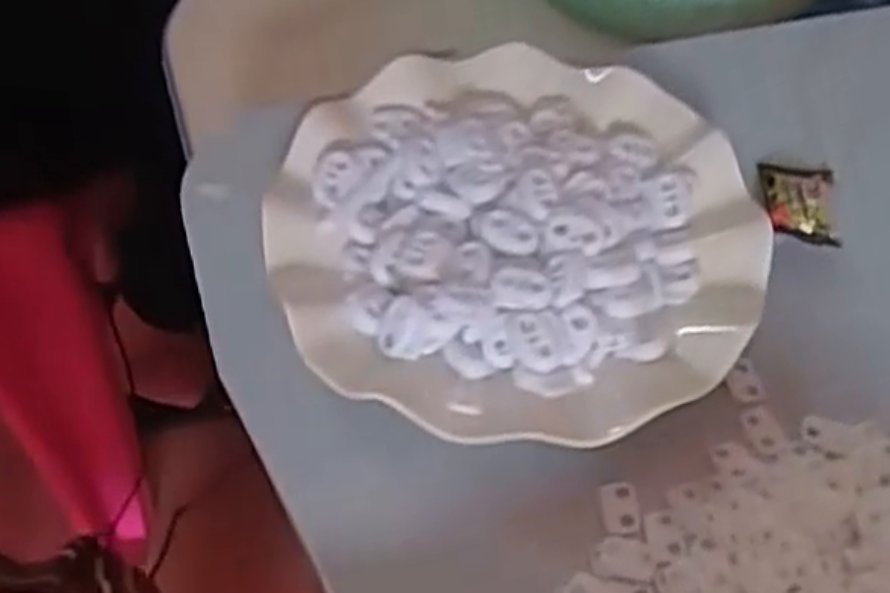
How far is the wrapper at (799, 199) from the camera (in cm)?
43.6
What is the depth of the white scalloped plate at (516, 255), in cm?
39.7
